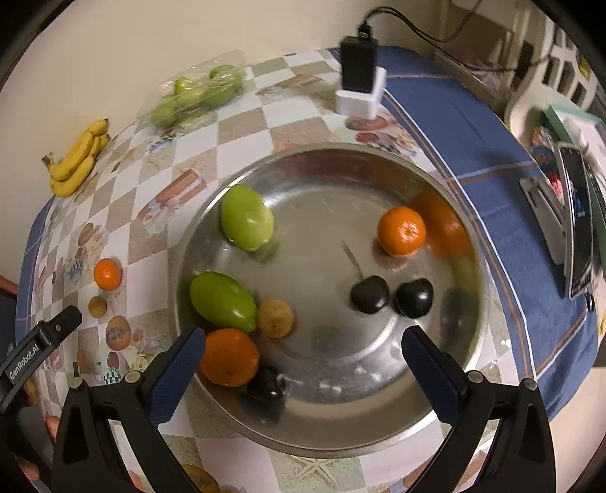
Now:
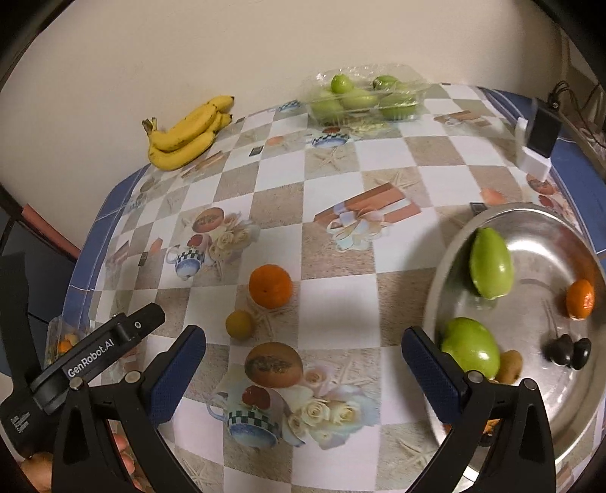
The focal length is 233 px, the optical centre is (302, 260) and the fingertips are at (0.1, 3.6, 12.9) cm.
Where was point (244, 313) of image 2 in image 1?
[99, 298]
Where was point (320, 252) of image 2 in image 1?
[138, 241]
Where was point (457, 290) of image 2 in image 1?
[219, 250]
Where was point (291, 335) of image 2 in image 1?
[123, 308]
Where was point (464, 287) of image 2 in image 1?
[227, 245]
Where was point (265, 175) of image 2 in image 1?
[117, 187]
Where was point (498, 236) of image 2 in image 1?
[250, 191]
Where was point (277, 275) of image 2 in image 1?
[107, 265]
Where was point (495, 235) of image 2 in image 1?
[243, 191]
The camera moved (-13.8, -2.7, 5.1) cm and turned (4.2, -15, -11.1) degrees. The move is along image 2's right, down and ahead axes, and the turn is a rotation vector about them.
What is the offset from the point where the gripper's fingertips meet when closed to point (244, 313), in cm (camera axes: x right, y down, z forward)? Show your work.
In image 1: (99, 298)
Lens distortion: too large to triangulate
Estimated depth ≈ 19.2 cm
Right of the camera ≈ -4.9 cm
Down from the camera ≈ 4.5 cm
From the fingertips = (right, down, depth) - fingertips = (-4.9, 4.5, 19.2) - (0.1, 3.6, 12.9) = (-5.0, 0.9, 6.3) cm
Would closing now pinch that exact spot? no
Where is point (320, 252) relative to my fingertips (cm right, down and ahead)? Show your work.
In image 1: (138, 241)
Lens distortion: too large to triangulate
Estimated depth ≈ 21.4 cm
Right of the camera = (x - centre x) * depth / focal length = (320 - 302) * 21.4 / 233 = 1.7 cm
Down from the camera = (y - centre y) * depth / focal length = (252 - 260) * 21.4 / 233 = -0.7 cm
From the fingertips = (right, down, depth) - fingertips = (1.7, -0.7, 21.4) - (0.1, 3.6, 12.9) = (1.6, -4.3, 8.5) cm
Would closing now pinch that exact spot? no
